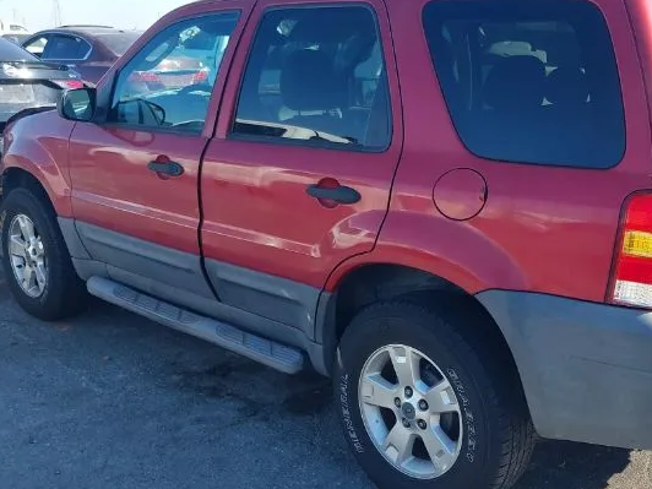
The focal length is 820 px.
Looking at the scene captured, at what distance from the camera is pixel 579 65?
2557 mm

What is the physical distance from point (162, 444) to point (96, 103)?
1.90 m

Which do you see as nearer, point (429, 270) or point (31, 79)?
point (429, 270)

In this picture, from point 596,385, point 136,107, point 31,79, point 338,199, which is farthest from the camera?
point 31,79

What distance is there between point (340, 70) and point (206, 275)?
48.3 inches

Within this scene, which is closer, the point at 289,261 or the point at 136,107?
the point at 289,261

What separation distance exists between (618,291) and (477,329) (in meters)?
0.55

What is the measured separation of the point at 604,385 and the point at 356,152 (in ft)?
4.16

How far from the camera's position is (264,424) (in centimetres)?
383

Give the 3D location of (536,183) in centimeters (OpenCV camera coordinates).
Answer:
(67, -20, 257)

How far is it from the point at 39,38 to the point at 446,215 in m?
11.0

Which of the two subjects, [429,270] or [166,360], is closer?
[429,270]

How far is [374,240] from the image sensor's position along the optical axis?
3.00m

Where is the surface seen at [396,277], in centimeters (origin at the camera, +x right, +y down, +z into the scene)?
(28, 13, 319)

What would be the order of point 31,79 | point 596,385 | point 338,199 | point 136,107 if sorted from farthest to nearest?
1. point 31,79
2. point 136,107
3. point 338,199
4. point 596,385

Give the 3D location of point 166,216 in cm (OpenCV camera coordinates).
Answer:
(-77, -14, 405)

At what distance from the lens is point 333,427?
149 inches

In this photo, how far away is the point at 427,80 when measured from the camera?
291 cm

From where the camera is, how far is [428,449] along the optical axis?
3.01m

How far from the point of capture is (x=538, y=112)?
2.64m

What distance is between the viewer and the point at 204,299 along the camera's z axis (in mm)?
4044

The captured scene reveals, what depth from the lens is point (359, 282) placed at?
3.31 m

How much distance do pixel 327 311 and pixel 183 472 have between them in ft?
2.96
